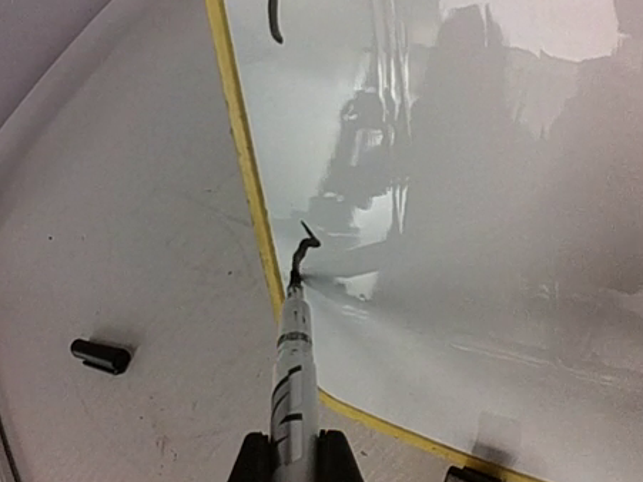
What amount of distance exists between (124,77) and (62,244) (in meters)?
0.150

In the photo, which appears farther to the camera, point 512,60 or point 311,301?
point 311,301

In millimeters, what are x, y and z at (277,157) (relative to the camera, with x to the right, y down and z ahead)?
(-11, -21, 124)

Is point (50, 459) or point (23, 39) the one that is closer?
point (50, 459)

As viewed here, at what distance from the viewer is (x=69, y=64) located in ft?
1.436

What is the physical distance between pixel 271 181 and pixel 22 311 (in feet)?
0.871

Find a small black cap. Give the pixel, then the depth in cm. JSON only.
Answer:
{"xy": [100, 355], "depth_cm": 23.4}

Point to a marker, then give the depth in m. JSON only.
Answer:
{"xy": [291, 358], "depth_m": 0.111}

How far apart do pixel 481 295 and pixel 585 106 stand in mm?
50

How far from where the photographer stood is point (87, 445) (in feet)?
0.740

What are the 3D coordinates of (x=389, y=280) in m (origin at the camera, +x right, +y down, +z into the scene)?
(0.017, 0.010, 0.123)

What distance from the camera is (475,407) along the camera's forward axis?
12.7cm

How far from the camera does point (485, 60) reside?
0.266ft

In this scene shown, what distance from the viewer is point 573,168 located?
0.081 m

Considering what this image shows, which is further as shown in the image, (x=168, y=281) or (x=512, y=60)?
(x=168, y=281)

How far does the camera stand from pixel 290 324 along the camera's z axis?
0.401 ft

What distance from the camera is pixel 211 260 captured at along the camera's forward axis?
240mm

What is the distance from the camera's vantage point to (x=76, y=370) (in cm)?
25.1

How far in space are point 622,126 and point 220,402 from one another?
18.6cm
